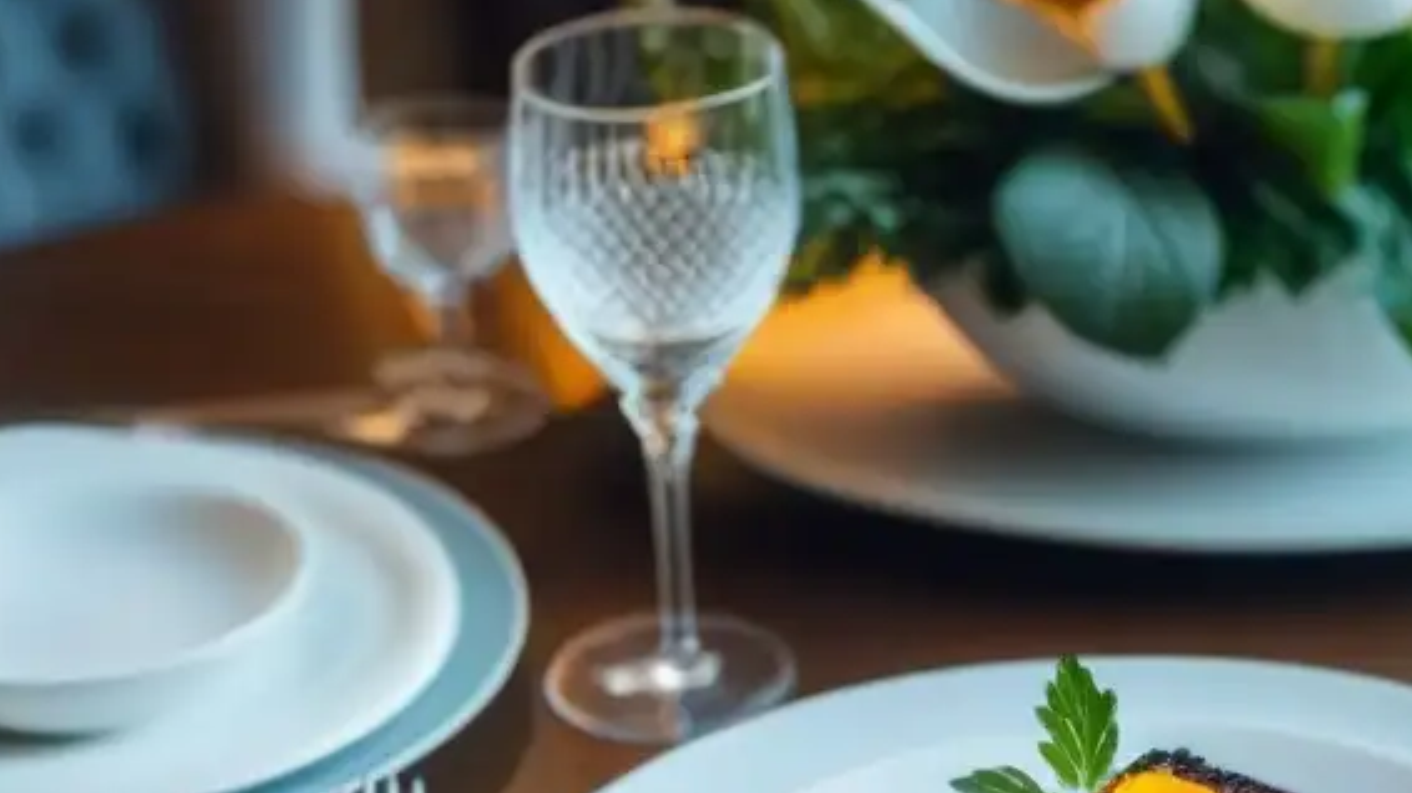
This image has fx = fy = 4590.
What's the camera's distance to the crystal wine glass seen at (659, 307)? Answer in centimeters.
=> 116.7cm
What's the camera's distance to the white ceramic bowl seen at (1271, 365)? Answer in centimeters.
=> 126.6cm
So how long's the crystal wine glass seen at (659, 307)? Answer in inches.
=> 7.3in
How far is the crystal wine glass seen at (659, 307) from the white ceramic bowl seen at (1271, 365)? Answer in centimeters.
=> 18.7cm
